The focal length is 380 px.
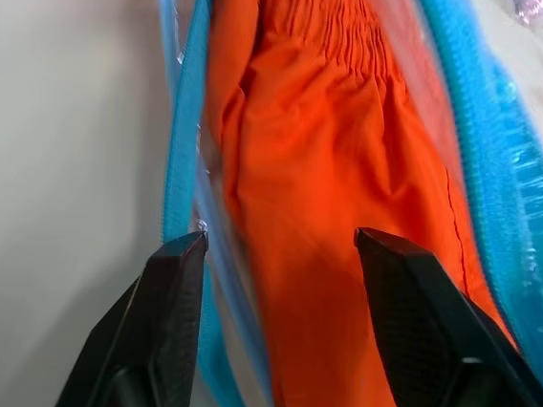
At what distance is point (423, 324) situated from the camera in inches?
2.57

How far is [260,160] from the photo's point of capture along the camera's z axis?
0.105 m

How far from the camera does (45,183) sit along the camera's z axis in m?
0.104

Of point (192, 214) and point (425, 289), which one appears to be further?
point (192, 214)

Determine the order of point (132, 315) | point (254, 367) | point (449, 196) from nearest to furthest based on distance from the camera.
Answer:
point (132, 315)
point (254, 367)
point (449, 196)

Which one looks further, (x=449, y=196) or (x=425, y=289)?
(x=449, y=196)

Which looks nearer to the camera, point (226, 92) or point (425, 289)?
point (425, 289)

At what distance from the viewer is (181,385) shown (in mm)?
71

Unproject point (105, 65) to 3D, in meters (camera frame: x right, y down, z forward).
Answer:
(-0.055, -0.046, 0.125)

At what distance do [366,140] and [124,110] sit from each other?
0.260 ft

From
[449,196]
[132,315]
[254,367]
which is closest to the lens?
[132,315]

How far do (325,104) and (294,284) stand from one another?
6.4cm

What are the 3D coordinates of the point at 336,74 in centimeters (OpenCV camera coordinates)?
(2.3, -4.6, 13.6)

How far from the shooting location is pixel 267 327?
0.093 metres

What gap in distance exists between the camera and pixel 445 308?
0.063 m

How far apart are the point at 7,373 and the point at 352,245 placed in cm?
8.9

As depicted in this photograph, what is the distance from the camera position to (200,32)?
115mm

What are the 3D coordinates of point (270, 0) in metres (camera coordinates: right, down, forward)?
(-0.001, -0.069, 0.129)

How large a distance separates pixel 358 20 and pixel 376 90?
0.102ft

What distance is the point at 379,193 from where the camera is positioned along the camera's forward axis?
0.402 ft

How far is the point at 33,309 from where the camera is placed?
0.290ft

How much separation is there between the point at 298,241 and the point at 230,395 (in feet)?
0.137

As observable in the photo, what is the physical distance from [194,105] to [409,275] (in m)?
0.076
